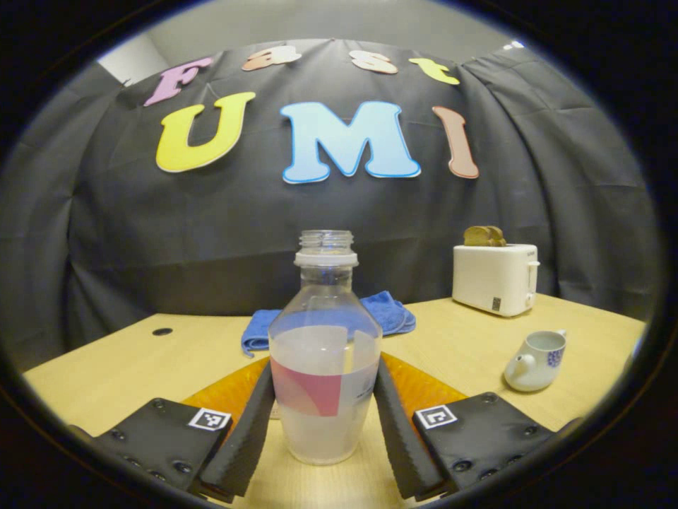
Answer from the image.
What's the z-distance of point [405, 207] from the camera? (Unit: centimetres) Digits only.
58.1
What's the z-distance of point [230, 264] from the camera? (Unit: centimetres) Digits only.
53.7
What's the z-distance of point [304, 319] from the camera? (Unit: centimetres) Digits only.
9.8
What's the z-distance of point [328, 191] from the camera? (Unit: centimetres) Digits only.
55.2
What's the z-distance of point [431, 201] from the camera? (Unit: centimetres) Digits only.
59.3
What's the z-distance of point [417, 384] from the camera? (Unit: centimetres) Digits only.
9.1
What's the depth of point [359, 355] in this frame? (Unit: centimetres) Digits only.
9.4
